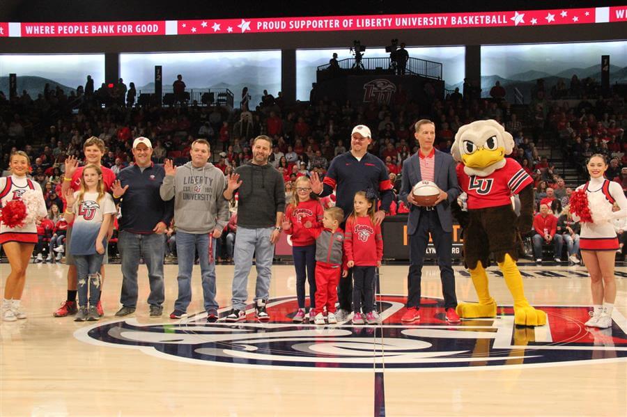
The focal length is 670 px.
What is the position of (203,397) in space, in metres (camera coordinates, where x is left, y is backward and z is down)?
(0.63, -3.83, 1.07)

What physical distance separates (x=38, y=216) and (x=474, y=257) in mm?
4204

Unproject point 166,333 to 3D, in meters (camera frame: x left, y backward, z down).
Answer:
(1.25, -5.71, 1.06)

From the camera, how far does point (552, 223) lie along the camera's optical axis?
12.5m

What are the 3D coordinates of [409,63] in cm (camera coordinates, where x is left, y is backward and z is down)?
(-324, -2273, -492)

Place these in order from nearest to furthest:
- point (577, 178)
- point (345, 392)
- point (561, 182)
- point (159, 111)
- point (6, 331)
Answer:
1. point (345, 392)
2. point (6, 331)
3. point (561, 182)
4. point (577, 178)
5. point (159, 111)

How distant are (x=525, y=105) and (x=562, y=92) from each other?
122 cm

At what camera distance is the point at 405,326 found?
5.98 metres

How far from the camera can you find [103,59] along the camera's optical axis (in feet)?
83.4

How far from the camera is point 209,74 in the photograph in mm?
25828

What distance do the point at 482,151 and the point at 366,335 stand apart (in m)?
1.94

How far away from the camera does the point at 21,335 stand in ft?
18.6

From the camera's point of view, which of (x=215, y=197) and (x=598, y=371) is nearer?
(x=598, y=371)

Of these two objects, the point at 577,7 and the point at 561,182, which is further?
the point at 577,7

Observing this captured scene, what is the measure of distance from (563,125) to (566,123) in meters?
0.20

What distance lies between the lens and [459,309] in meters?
6.36

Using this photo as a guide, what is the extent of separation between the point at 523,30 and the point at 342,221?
59.2 ft

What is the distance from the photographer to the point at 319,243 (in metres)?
6.25

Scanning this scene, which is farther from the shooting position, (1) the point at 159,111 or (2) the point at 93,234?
(1) the point at 159,111

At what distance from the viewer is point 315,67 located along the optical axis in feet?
79.1

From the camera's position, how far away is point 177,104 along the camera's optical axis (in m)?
22.5

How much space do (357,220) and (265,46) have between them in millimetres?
17937

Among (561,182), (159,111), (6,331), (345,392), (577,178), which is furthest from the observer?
(159,111)
